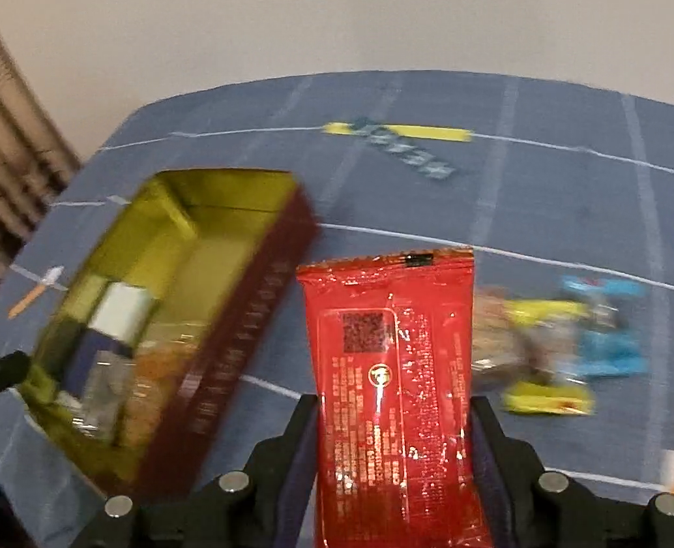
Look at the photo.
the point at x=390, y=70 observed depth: 43.2 centimeters
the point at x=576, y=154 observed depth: 27.5 centimeters
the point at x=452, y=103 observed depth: 35.8 centimeters
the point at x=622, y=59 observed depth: 28.4 centimeters
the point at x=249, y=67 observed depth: 51.2 centimeters
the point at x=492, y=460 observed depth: 8.0 centimeters
